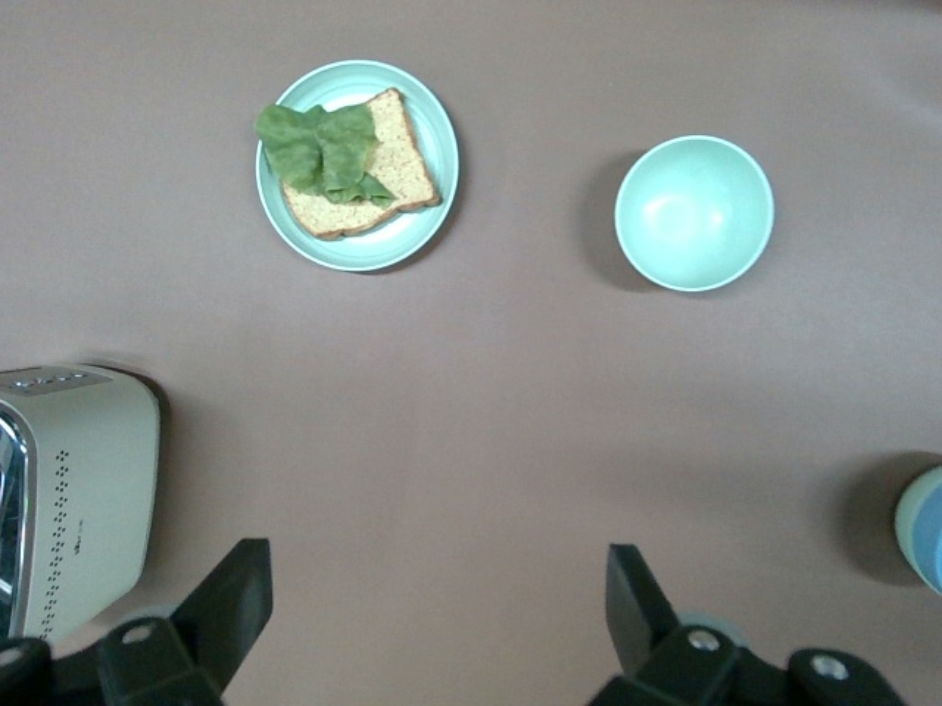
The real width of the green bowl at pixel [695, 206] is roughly 13.3 cm.
